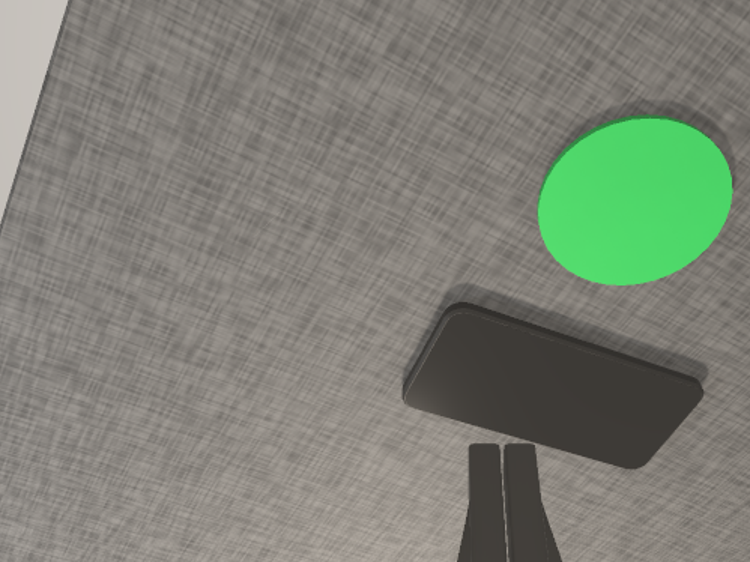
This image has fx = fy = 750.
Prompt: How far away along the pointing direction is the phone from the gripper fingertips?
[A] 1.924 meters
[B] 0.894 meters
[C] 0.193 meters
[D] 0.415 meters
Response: [C] 0.193 meters

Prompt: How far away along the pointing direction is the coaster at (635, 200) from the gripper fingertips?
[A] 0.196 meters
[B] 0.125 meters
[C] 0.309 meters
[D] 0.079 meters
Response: [A] 0.196 meters

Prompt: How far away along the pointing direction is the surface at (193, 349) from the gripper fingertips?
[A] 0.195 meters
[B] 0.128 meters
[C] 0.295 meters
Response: [A] 0.195 meters

